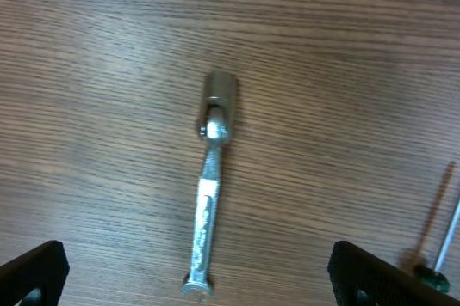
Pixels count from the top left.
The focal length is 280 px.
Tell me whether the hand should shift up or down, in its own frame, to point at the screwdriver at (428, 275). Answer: down
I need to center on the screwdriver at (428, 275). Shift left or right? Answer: right
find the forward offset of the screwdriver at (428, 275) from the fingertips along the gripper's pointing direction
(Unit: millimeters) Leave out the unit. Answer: 43
